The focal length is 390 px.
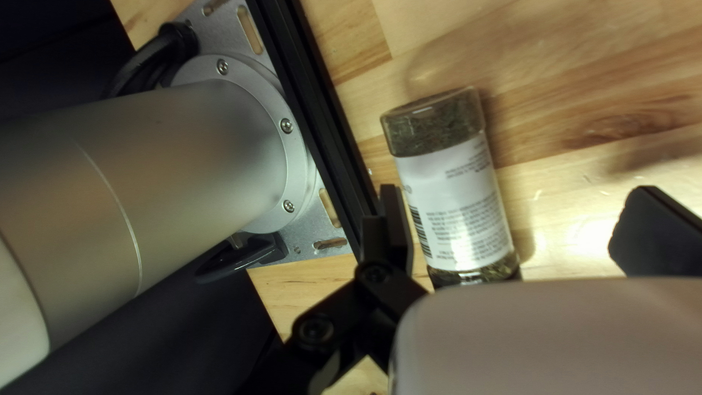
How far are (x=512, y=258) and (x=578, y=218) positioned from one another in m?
0.038

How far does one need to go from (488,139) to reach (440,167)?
1.75 inches

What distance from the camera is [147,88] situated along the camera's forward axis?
0.269 metres

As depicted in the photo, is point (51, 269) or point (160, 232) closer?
point (51, 269)

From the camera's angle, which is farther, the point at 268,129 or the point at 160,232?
the point at 268,129

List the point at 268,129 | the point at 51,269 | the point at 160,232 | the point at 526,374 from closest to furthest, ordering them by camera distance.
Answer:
the point at 526,374, the point at 51,269, the point at 160,232, the point at 268,129

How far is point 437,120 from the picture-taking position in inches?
6.41

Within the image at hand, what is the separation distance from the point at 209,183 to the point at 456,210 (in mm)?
122

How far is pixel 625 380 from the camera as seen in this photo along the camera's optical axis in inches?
2.37

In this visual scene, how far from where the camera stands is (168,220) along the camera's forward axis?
18.0 cm

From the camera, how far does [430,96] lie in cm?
19.6

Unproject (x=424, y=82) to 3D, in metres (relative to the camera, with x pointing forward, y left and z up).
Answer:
(0.199, -0.038, 0.062)

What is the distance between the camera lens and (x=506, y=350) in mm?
65

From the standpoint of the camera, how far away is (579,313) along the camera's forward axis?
0.071m

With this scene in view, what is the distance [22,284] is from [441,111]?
16.8 cm

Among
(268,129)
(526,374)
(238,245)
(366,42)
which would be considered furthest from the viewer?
(238,245)

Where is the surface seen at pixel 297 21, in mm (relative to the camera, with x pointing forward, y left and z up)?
(210, 29, 98)

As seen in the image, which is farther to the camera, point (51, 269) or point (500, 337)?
point (51, 269)

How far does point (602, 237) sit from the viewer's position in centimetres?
18.7

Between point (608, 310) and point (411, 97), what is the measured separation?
0.155 metres

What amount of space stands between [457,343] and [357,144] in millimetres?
177

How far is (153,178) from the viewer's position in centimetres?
17.2

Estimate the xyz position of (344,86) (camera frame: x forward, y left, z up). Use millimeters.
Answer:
(222, 4, 66)
